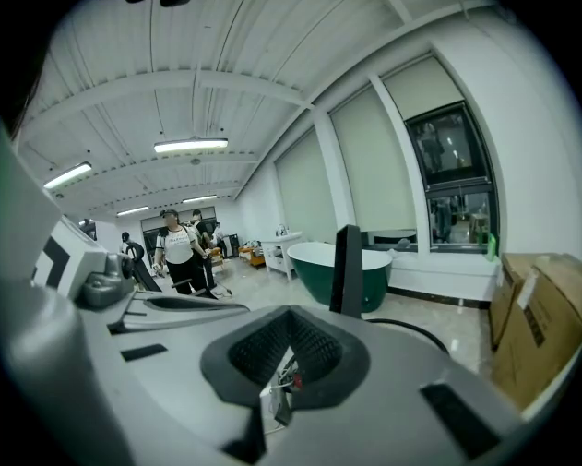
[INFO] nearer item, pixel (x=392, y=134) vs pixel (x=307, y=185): pixel (x=392, y=134)
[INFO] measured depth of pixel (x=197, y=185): 12.3 feet
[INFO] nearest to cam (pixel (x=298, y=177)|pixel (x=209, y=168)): pixel (x=298, y=177)
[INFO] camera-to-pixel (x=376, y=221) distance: 5.0 feet
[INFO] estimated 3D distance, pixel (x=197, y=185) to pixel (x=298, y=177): 10.9 feet
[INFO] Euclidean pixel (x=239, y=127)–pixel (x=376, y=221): 8.5 feet
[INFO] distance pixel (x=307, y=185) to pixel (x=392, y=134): 4.8 feet
